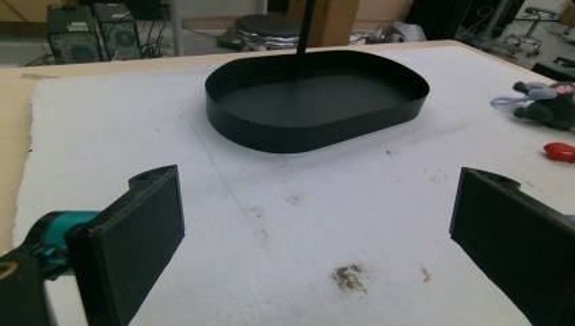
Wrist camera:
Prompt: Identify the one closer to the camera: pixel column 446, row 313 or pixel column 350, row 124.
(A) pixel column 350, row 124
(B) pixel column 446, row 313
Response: B

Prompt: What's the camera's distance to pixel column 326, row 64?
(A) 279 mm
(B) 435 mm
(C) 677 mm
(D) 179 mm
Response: B

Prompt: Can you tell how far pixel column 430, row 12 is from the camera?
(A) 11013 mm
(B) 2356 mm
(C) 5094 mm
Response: B

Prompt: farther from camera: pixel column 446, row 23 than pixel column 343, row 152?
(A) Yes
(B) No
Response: A

